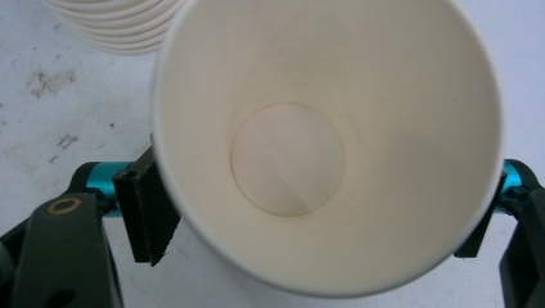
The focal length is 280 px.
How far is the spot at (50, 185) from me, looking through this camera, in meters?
The camera is separated from the spot at (50, 185) by 0.124 m.
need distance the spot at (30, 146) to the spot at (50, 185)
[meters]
The Euclidean distance from the spot at (30, 146) to the spot at (50, 185) measures 0.021 m.
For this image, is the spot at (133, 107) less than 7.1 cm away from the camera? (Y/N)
N.
